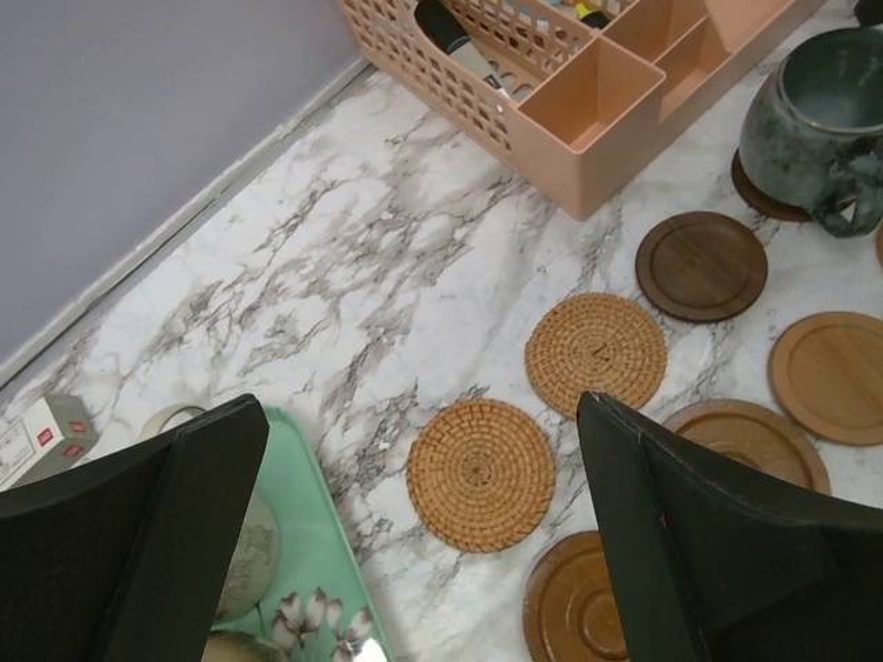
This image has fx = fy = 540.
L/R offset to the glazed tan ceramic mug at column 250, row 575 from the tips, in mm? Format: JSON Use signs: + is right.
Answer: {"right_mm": -127}
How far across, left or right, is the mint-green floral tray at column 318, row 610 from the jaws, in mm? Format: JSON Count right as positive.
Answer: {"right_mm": -84}
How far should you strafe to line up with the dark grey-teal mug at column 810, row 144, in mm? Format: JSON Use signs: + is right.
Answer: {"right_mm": 229}
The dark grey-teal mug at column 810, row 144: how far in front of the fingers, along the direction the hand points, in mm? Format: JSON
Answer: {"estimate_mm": 214}
